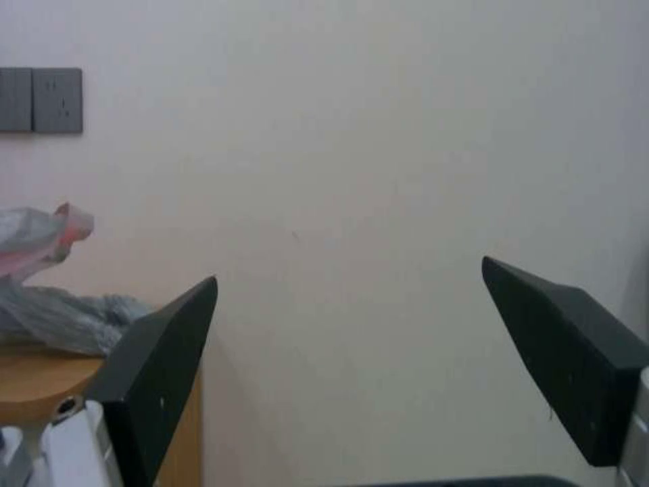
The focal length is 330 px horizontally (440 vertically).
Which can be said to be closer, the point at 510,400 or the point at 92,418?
the point at 92,418

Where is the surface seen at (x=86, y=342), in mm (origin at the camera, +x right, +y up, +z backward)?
(-256, -77, -348)

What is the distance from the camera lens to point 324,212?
0.60 m

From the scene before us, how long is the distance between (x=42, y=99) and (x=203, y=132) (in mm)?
296

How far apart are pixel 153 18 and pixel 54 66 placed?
19.3 centimetres

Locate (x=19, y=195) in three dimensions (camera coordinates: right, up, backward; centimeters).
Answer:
(-56.7, 7.1, -60.2)

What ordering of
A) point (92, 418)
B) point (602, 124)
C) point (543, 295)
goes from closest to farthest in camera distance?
1. point (92, 418)
2. point (543, 295)
3. point (602, 124)

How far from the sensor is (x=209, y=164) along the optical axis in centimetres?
60.2

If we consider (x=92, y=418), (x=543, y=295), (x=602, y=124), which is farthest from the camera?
(x=602, y=124)

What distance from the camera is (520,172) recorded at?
1.954 feet

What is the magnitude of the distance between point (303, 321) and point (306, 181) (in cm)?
19.3

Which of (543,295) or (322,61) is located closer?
(543,295)

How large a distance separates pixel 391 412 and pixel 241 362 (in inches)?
11.36

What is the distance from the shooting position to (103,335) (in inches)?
13.80

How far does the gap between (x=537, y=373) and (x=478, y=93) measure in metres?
0.59

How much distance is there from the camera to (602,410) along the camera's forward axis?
7.3 centimetres

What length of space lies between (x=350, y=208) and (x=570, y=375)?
52.5 centimetres

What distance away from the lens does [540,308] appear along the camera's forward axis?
3.61 inches

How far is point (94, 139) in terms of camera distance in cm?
60.0

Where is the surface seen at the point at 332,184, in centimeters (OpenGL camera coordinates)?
(1.4, 8.3, -60.1)

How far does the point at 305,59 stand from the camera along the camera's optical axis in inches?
23.42

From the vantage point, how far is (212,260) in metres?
0.61
